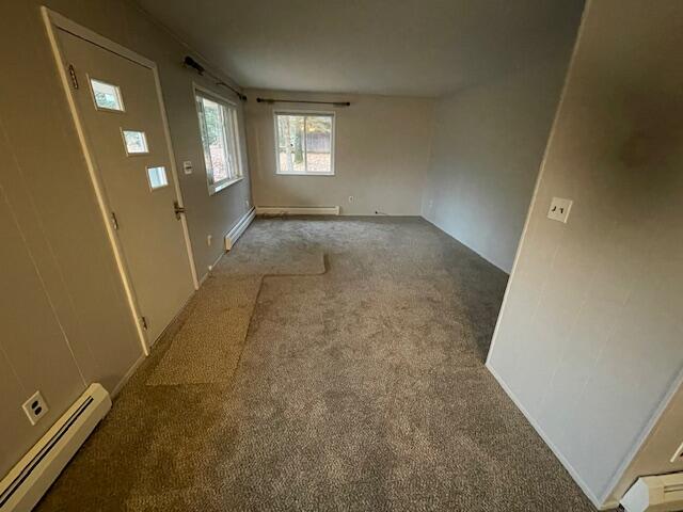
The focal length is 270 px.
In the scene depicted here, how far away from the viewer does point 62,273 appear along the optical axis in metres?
1.26

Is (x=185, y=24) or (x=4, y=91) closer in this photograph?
(x=4, y=91)

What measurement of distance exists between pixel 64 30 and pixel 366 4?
1713mm

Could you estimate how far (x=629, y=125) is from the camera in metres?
0.99

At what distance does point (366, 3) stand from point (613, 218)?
6.40 feet

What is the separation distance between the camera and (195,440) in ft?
4.39

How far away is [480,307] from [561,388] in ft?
4.27

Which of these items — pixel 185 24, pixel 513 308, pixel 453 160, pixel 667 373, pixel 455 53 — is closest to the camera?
pixel 667 373

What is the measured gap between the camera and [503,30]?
215 cm

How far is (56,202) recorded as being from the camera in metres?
1.23

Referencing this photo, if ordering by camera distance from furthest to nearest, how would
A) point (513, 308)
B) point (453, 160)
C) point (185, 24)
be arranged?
point (453, 160)
point (185, 24)
point (513, 308)

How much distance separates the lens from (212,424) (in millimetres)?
1422

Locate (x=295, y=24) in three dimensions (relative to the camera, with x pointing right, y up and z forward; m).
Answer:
(-0.37, 1.87, 2.16)

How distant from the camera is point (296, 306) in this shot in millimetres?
2492

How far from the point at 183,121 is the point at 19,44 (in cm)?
150

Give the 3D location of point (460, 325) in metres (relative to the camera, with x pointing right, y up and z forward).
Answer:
(1.01, -0.60, 2.29)

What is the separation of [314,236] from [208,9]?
9.79ft

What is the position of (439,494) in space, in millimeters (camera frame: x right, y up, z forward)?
(421, -1027, 1154)

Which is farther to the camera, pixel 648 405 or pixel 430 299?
pixel 430 299

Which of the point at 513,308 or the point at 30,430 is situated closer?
the point at 30,430

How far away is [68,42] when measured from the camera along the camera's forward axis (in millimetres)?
1312

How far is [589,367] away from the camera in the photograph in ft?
3.84

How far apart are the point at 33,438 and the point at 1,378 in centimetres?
33
